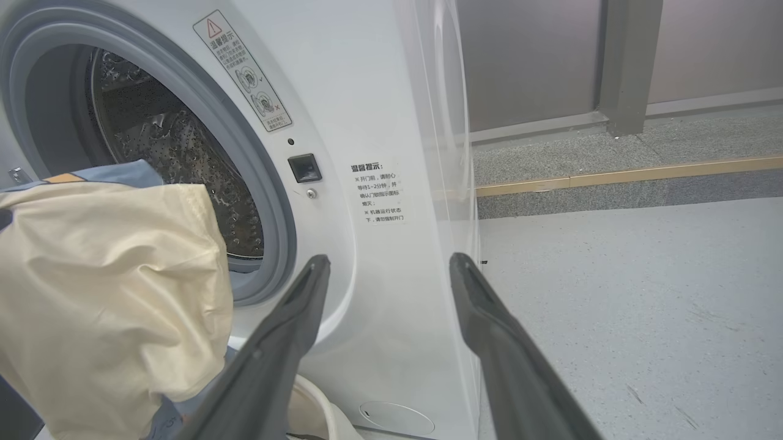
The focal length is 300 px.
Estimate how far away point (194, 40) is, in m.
0.20
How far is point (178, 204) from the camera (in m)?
0.22
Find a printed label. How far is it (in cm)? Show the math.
Pixel: (382, 202)
Endpoints: (356, 196), (403, 190)
Size in the image = √((403 − 356)² + (196 − 190)²) = 47 px
True size ≈ 3.6 cm
Distance = focal length × true size / size in the image = 300 × 3.6 / 47 = 23.0 cm
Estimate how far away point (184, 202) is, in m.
0.22
